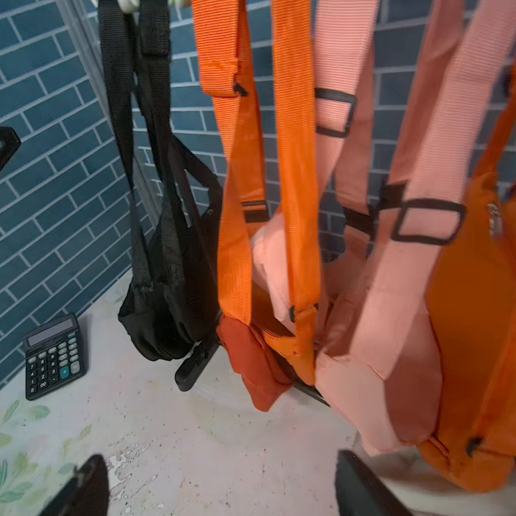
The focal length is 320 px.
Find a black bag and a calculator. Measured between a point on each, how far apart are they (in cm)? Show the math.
Black bag: at (168, 312), depth ≈ 46.9 cm
Calculator: at (53, 343), depth ≈ 65.8 cm
Difference in the image plane ≈ 27.7 cm
Depth difference = 65.8 - 46.9 = 18.9 cm
Straight-line distance = sqrt(difference in the image plane^2 + depth difference^2) = sqrt(27.7^2 + 18.9^2) = 33.5 cm
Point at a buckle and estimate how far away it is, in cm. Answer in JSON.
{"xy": [419, 202], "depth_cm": 21.3}
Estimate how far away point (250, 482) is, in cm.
42.8
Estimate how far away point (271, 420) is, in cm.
47.7
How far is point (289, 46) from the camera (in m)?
0.225
